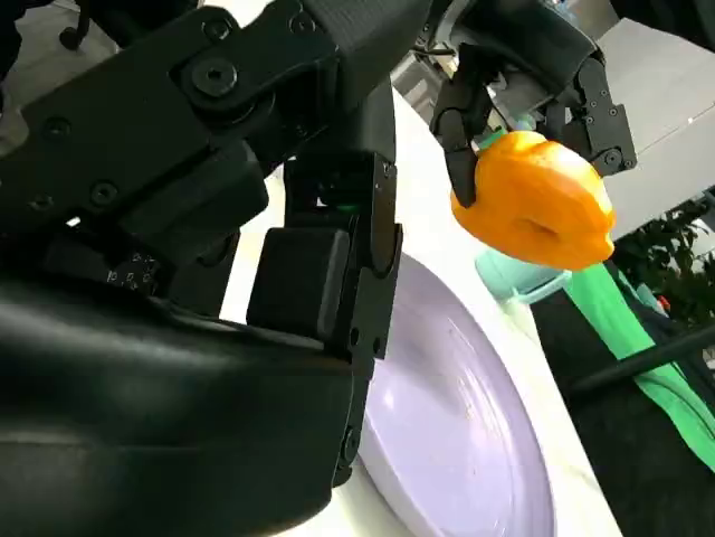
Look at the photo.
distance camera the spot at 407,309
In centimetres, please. 29.3
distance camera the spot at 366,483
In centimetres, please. 19.5
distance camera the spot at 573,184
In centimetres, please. 17.0
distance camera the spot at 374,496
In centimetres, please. 19.3
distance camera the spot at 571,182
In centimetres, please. 17.0
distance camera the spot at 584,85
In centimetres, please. 20.7
